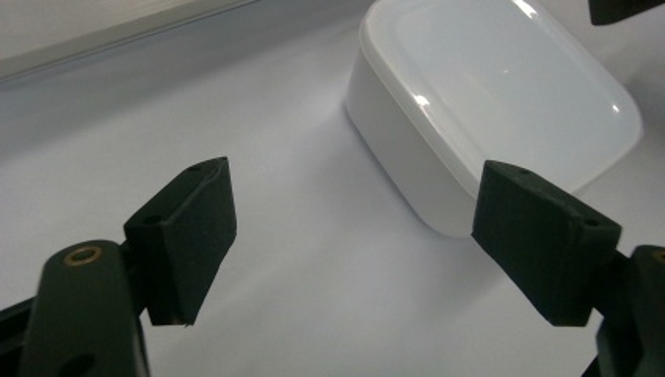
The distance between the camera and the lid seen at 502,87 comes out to 15.9 centimetres.
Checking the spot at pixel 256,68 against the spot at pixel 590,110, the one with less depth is the spot at pixel 590,110.
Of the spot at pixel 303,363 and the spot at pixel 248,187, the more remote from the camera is the spot at pixel 248,187.
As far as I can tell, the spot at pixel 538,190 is 8.3 centimetres from the camera.
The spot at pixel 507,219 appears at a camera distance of 9.2 centimetres.
